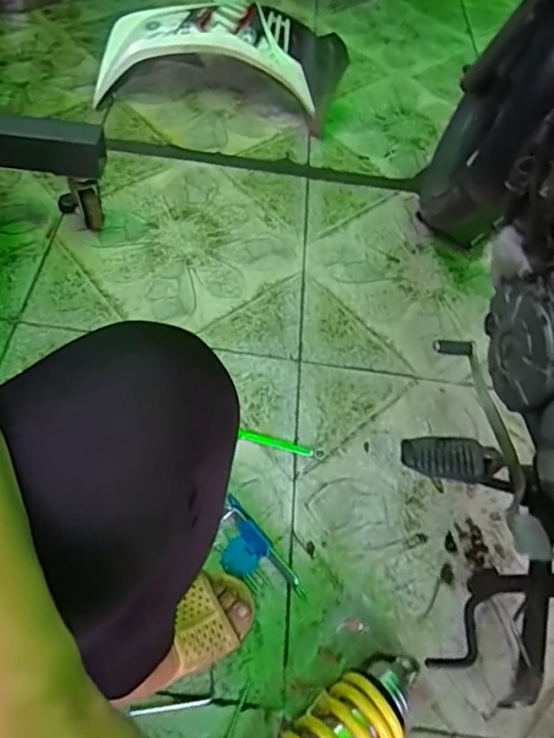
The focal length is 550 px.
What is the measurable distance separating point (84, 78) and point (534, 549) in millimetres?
1362

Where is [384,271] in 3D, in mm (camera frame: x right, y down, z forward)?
(217, -202, 1121)

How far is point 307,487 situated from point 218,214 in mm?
599

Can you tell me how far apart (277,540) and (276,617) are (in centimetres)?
9.8

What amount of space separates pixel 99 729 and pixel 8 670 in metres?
0.046

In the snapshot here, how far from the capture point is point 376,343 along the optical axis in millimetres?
1028

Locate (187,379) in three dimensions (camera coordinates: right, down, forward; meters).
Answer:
(-0.058, 0.006, 0.355)

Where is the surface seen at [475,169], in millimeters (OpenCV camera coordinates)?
(316, -321, 874)

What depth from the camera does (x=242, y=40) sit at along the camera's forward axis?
1.209 m

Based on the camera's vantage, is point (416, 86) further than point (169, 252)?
Yes

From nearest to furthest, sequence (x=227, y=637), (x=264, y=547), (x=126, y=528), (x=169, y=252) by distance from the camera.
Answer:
(x=126, y=528), (x=227, y=637), (x=264, y=547), (x=169, y=252)

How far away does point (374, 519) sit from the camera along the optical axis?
86.2 cm

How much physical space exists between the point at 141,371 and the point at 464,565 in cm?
67.2

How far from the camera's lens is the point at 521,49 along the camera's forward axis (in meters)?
0.805

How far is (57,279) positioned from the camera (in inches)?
39.07

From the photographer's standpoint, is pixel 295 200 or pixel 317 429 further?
pixel 295 200

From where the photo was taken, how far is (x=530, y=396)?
62.9 centimetres

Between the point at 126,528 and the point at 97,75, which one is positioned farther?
the point at 97,75

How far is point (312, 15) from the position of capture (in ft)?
5.263

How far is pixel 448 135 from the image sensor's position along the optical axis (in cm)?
121.3

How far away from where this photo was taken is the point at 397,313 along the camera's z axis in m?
1.071

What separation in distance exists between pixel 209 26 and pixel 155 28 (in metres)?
0.130

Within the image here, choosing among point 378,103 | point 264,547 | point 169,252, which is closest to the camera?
point 264,547
